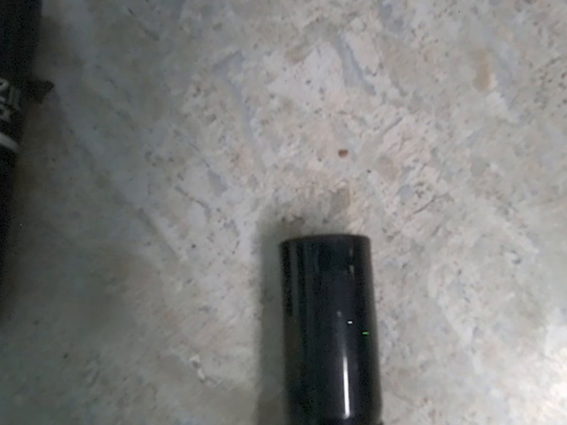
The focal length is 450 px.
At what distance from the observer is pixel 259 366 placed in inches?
4.03

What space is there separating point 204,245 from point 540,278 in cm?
8.0

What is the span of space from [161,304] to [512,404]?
0.084m

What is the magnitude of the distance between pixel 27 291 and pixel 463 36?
12.1 cm

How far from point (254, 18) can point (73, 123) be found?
0.166ft

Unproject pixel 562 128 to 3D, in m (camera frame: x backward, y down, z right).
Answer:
(-0.107, -0.020, 0.071)

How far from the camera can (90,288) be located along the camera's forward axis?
0.360ft

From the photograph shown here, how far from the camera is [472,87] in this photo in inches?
4.36

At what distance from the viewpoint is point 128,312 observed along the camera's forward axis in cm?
10.8

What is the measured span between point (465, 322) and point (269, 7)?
0.290ft

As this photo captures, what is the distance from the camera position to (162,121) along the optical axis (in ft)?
0.381

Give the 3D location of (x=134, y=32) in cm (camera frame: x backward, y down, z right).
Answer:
(-12.1, -4.2, -3.6)

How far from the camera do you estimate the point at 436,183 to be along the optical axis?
0.351 ft

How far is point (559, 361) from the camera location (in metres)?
0.096

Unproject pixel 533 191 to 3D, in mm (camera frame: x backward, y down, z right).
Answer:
(-104, -5, 62)

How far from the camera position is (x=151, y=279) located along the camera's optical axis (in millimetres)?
109

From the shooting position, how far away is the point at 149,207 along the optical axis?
112mm

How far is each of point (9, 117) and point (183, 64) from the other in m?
0.040
